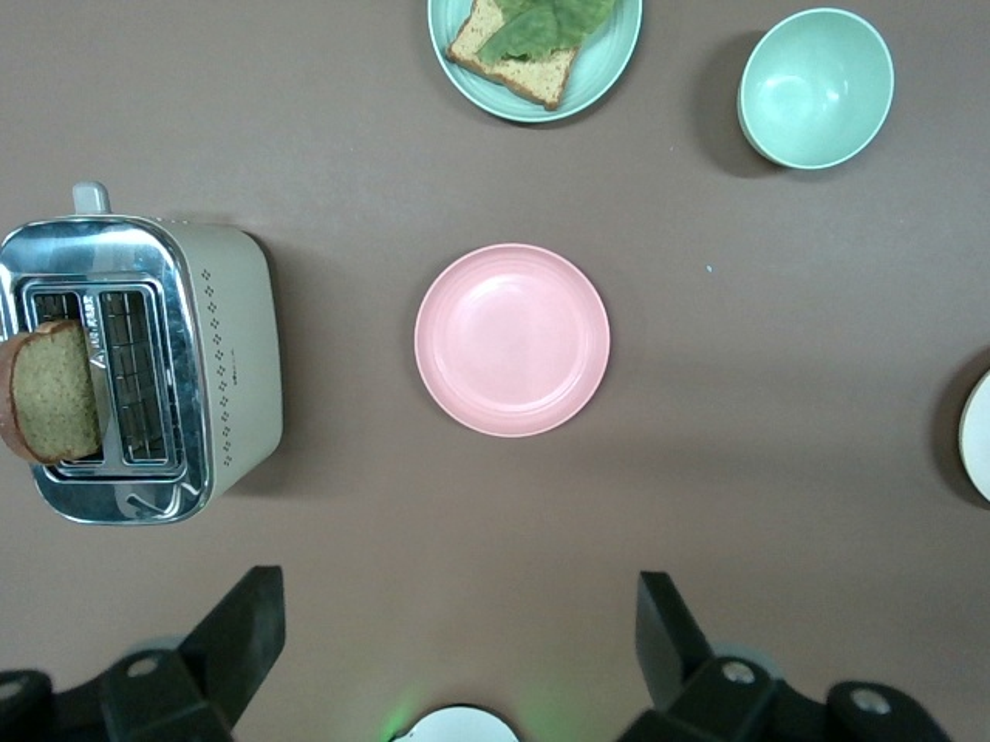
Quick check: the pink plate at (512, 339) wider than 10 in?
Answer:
no
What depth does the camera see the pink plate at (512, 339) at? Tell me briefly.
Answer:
Relative to the camera, the pink plate at (512, 339) sits at a depth of 24.7 in.
